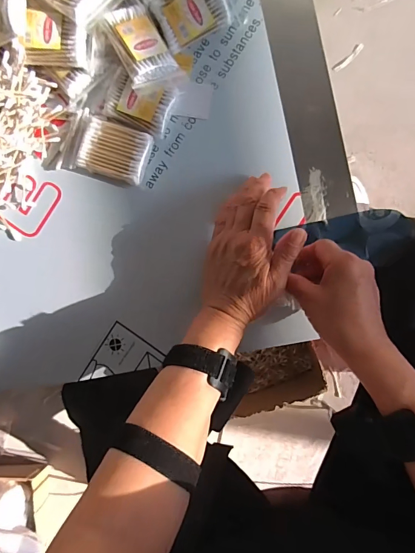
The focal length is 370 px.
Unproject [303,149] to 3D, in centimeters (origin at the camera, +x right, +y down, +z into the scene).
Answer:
(10.6, -14.0, 40.7)

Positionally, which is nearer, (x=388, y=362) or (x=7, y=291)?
(x=388, y=362)

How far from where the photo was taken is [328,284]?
1.061ft

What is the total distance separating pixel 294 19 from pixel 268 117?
11.9cm

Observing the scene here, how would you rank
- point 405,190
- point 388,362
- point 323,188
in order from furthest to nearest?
1. point 405,190
2. point 323,188
3. point 388,362

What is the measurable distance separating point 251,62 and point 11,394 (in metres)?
0.900

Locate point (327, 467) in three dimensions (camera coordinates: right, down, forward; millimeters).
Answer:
(129, 206, 399)

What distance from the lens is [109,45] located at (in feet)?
1.318

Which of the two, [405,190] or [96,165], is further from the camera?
[405,190]

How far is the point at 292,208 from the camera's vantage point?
16.01 inches

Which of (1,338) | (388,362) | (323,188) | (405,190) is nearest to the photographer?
(388,362)

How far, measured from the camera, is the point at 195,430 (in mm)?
300

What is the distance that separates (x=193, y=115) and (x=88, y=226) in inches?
6.84

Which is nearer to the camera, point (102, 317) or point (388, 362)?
point (388, 362)

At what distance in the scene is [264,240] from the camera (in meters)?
0.343

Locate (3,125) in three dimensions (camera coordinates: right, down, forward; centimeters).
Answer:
(-22.5, -16.7, 40.9)

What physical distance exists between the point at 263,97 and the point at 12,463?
3.194ft

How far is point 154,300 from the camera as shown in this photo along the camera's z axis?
16.85 inches

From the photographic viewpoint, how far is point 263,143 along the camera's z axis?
0.413m

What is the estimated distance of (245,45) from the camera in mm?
415

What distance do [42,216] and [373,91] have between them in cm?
77.2

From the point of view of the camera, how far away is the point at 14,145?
0.422 m

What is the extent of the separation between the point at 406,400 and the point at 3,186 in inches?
18.09
